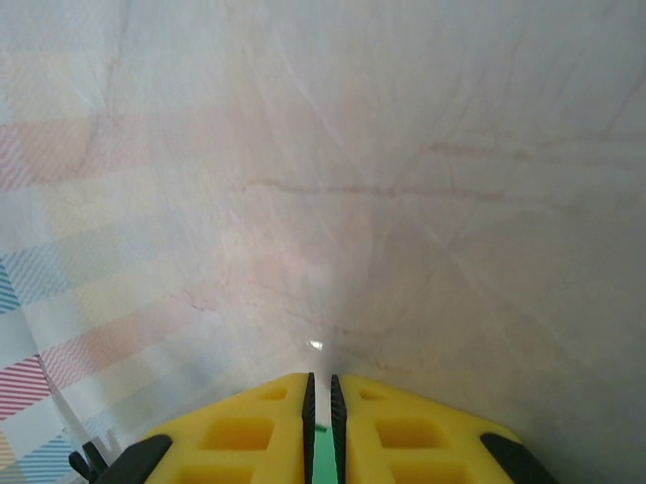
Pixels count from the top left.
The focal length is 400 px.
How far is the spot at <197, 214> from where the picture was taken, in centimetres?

11.4 centimetres

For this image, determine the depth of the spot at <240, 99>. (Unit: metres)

0.084 metres

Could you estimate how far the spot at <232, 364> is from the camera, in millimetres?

131 millimetres

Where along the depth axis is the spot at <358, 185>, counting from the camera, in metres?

0.070 metres

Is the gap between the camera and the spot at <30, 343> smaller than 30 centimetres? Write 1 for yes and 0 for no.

0

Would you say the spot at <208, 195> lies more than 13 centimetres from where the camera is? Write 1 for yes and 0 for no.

0

